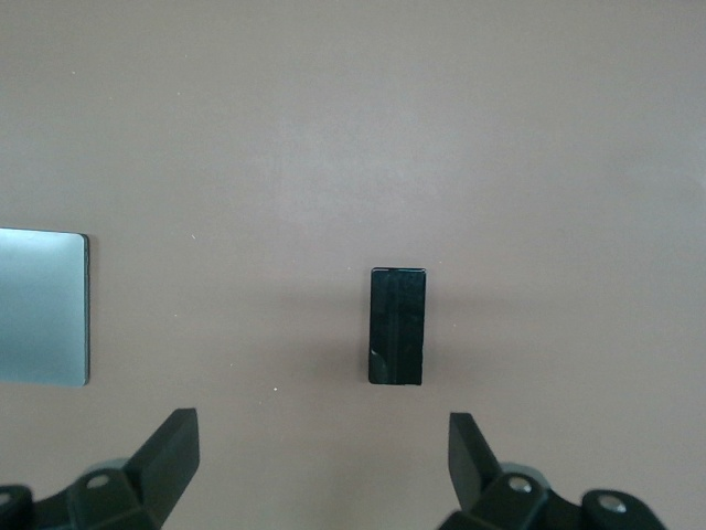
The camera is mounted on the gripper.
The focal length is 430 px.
1. How far does the camera sit from the spot at pixel (x=102, y=288) (inches)? Digits only.
22.8
2. Checking: how far is the phone at (x=396, y=325) from my camera right now (inches)? Digits only.
22.0
3. Give me the depth of the spot at pixel (x=621, y=120). Answer in inches. Digits only.
21.0
4. The spot at pixel (x=263, y=388) from the phone at (x=396, y=325), distance (inches)? Digits only.
8.0
5. How far off is the spot at pixel (x=263, y=388) from whoever took this picture (inches)? Digits only.
23.1
